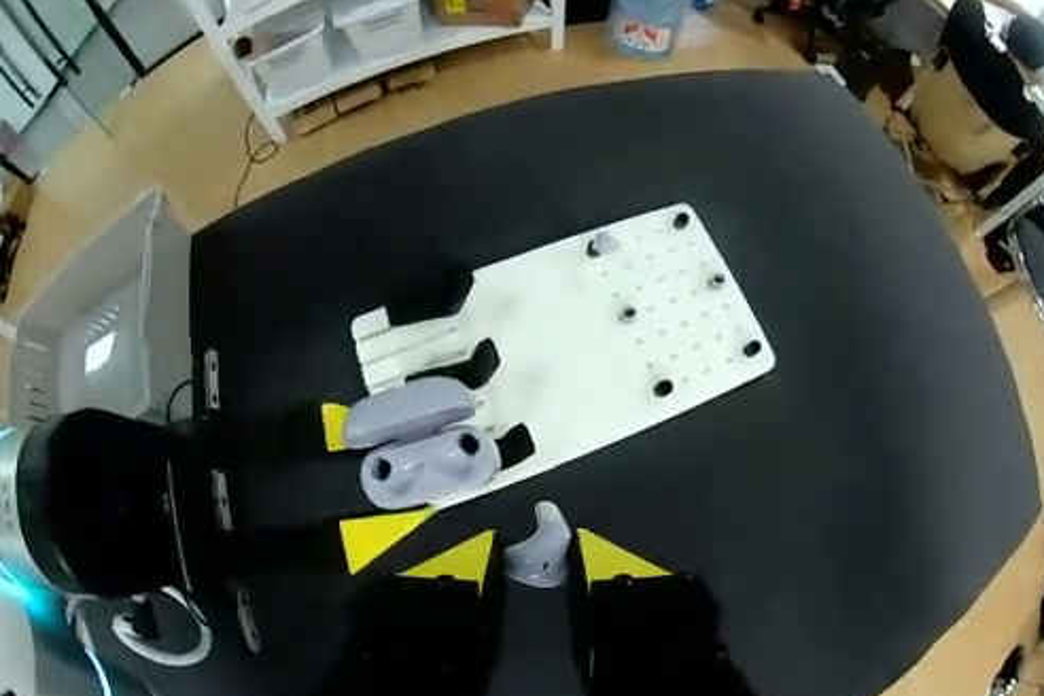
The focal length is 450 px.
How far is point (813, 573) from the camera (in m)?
0.283
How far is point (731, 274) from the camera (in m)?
0.340
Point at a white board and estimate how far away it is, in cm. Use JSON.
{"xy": [580, 376], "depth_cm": 31.6}
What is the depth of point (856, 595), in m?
0.276
